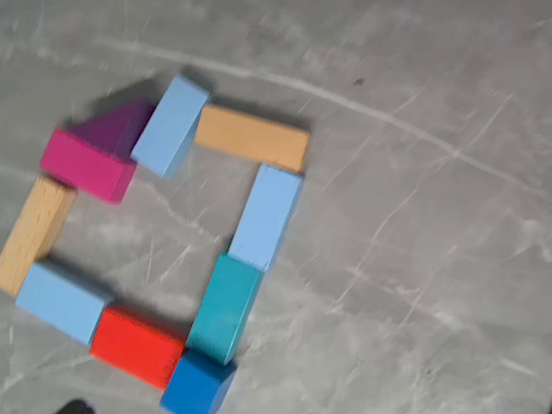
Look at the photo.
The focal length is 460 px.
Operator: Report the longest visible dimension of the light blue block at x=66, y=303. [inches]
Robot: Approx. 2.3 inches
